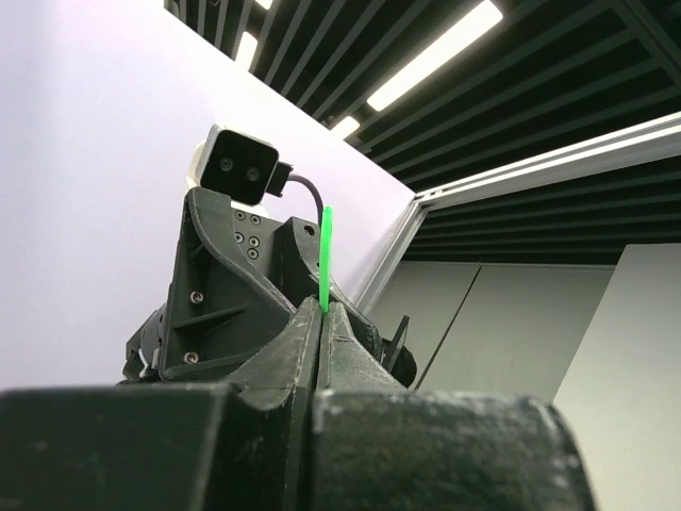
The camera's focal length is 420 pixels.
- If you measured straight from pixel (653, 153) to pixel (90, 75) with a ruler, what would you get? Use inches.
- 32 inches
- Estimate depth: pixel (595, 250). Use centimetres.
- 318 centimetres
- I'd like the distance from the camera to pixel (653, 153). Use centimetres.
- 42 centimetres
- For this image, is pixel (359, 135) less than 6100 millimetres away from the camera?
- Yes
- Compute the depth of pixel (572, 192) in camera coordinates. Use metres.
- 2.81 metres
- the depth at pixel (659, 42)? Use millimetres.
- 1625 millimetres
